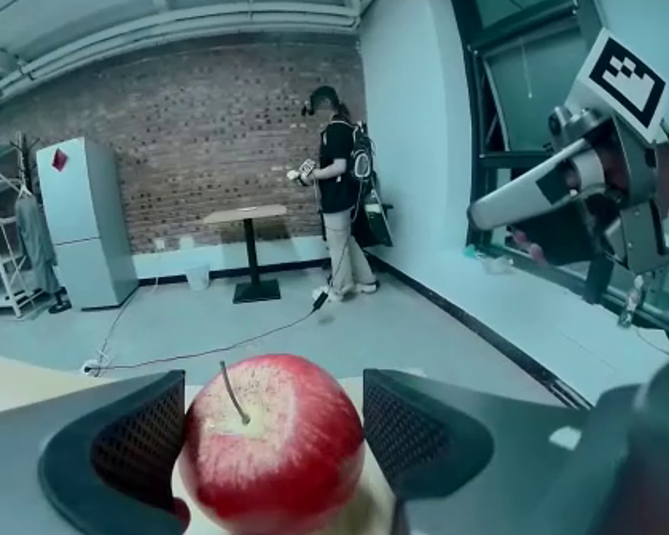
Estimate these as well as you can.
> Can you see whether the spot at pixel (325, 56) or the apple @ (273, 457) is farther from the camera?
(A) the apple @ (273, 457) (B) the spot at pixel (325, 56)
B
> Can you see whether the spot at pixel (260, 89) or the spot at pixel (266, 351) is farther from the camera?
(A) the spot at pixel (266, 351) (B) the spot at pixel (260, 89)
B
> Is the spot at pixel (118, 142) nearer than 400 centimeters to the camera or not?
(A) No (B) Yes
B
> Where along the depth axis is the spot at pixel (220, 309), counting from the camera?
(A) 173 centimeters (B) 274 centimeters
A
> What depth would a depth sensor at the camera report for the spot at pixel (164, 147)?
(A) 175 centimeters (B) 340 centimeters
A
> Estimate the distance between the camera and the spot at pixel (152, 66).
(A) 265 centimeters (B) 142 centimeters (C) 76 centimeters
B
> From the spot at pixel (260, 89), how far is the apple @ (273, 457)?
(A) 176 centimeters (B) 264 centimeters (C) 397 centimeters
B
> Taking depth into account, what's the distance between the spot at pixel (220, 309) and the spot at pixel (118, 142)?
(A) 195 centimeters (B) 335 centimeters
A
